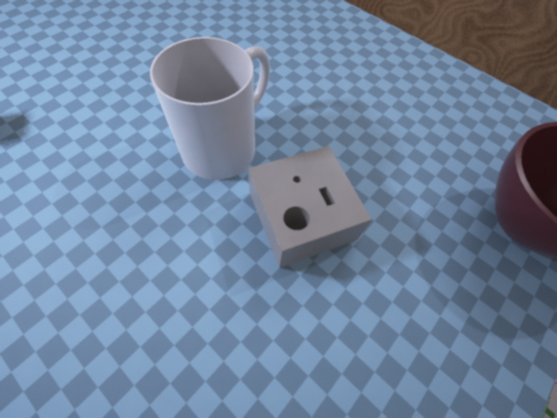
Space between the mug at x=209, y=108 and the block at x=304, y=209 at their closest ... 25 millimeters
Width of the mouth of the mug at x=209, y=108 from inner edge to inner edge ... 75 millimeters
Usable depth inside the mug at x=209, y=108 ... 95 millimeters
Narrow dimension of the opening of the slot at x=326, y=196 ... 7 millimeters
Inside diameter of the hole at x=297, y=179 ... 7 millimeters
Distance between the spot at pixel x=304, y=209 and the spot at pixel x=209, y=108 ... 105 millimeters
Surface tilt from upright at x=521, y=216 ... 16°
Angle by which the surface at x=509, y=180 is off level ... 80°
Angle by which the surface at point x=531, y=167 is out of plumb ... 28°
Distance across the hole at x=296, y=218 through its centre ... 21 millimeters
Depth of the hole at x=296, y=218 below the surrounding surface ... 31 millimeters
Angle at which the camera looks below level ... 62°
